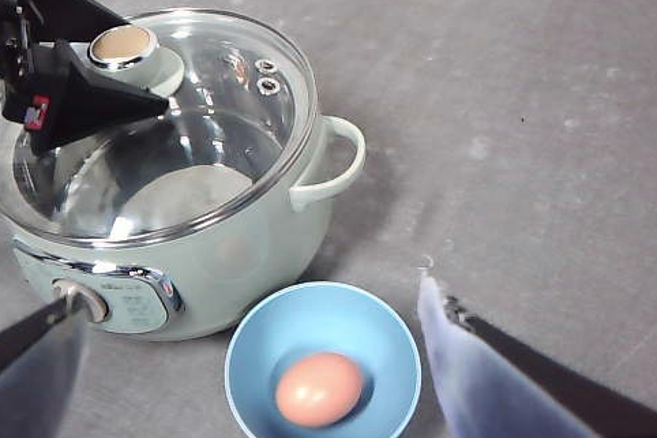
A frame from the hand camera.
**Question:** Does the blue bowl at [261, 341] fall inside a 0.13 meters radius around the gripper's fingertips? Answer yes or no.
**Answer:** No

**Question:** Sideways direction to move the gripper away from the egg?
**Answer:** Left

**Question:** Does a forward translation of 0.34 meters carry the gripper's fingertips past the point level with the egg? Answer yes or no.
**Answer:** Yes

